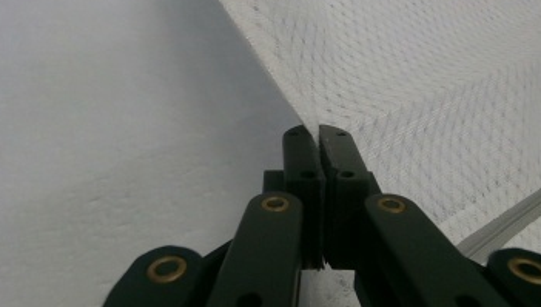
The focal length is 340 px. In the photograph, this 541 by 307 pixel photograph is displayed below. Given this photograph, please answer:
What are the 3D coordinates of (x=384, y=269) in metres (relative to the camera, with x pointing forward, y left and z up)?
(0.064, -0.023, -0.023)

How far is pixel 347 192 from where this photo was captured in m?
0.079

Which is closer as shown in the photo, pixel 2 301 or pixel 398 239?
pixel 398 239

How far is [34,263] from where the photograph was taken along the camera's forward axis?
0.103 metres

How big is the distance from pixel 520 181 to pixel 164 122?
16.6 cm

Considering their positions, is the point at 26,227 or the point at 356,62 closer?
the point at 26,227

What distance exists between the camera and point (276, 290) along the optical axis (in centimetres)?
5.4

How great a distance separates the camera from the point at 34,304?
0.099 m

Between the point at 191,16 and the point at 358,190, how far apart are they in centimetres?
11.3

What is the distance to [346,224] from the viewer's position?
8.1cm

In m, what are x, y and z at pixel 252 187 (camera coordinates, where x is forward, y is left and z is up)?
(0.127, 0.007, -0.013)

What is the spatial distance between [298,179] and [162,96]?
0.249 feet

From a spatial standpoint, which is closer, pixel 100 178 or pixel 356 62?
pixel 100 178

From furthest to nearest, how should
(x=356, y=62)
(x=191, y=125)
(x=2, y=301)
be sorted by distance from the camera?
(x=356, y=62), (x=191, y=125), (x=2, y=301)

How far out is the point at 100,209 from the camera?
0.368ft

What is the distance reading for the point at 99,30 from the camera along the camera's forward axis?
0.449ft

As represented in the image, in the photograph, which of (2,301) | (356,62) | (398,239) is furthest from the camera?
(356,62)

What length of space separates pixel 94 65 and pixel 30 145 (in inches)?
1.46

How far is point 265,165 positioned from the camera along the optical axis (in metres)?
0.132

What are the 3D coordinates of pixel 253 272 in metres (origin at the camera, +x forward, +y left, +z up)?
(0.057, 0.003, -0.021)

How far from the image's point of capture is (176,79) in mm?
137
